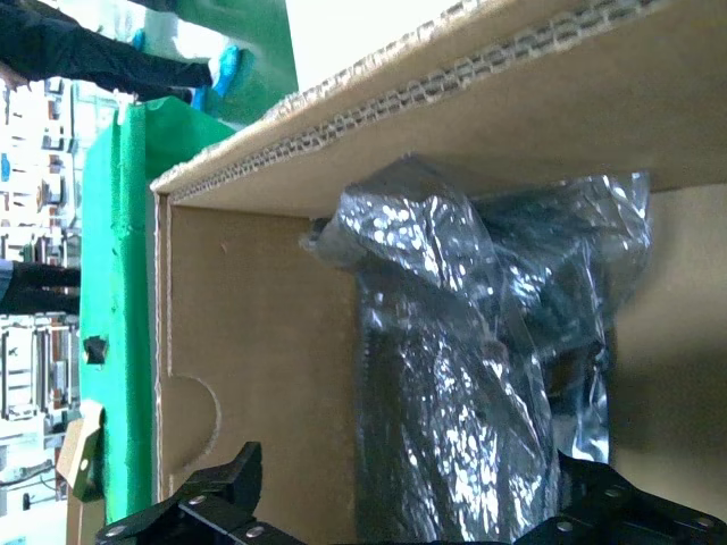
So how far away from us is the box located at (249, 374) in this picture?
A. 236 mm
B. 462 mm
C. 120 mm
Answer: A
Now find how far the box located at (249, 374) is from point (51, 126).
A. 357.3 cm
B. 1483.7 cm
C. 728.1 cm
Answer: C
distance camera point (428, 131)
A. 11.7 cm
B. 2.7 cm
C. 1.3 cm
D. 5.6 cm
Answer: A
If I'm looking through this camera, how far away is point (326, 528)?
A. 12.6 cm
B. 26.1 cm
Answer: B
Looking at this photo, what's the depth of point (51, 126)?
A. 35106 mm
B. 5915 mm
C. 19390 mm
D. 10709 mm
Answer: B
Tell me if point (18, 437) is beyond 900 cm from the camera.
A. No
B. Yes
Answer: A
